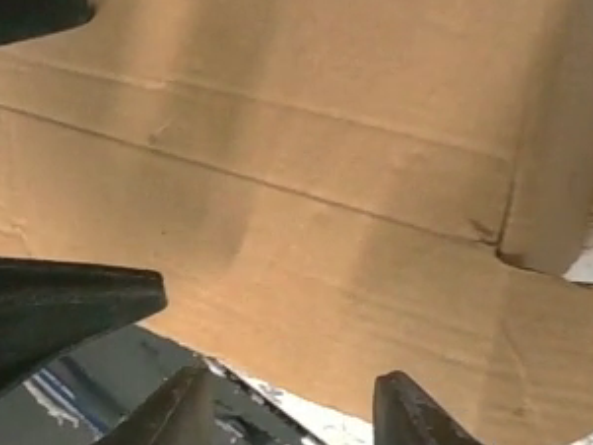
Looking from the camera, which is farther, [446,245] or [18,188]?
[18,188]

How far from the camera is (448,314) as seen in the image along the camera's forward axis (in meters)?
0.185

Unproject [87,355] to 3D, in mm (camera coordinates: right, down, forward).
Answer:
(-84, 54, 342)

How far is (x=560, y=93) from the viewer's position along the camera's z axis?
0.171m

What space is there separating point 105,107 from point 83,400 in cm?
15.6

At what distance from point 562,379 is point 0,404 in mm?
275

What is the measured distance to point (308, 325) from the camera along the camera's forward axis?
0.206 metres

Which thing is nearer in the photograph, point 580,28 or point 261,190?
point 580,28

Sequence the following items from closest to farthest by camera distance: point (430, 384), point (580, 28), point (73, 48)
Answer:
point (580, 28) → point (430, 384) → point (73, 48)

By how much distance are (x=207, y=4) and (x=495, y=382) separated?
11.2 cm

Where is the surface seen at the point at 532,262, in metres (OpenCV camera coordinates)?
(0.050, 0.009, 0.179)

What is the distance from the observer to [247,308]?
0.707 ft

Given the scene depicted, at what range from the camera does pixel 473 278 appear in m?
0.181

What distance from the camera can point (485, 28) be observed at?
0.567 ft

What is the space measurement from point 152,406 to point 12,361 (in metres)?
0.079

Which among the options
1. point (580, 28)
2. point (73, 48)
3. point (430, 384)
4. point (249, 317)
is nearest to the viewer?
point (580, 28)

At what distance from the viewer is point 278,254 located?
0.683ft

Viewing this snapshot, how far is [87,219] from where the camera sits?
24.4 centimetres

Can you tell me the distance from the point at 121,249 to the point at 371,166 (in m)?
0.083

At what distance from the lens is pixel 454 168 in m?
0.180

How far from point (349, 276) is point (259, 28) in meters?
0.062

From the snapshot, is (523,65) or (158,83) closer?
(523,65)

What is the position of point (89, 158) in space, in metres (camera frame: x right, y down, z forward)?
(-0.058, -0.018, 0.240)
